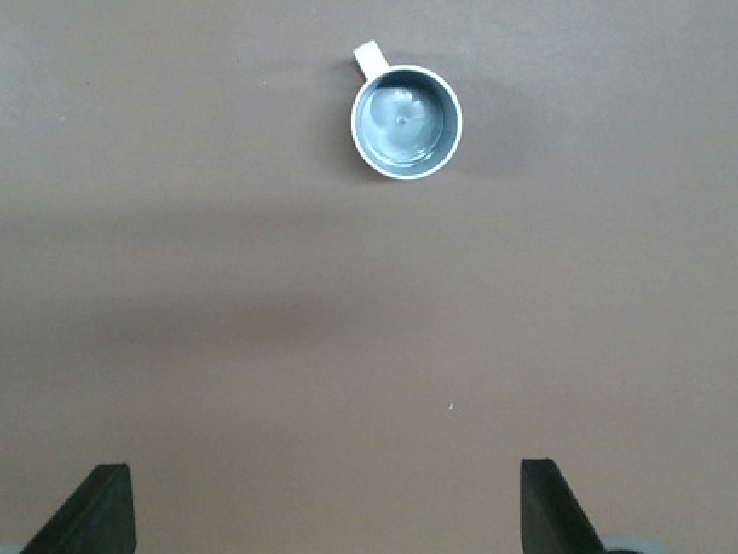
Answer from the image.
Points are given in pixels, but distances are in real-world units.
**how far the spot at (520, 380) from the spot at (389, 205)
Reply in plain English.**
My estimate is 20.5 cm.

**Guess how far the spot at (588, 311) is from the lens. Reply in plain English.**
It's roughly 60.4 cm from the lens.

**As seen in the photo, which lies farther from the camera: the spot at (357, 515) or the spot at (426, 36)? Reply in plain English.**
The spot at (357, 515) is farther.

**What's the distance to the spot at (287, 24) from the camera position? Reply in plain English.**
Roughly 54.9 cm from the viewpoint.

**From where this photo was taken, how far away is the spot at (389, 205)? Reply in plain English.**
It's 58.5 cm away.

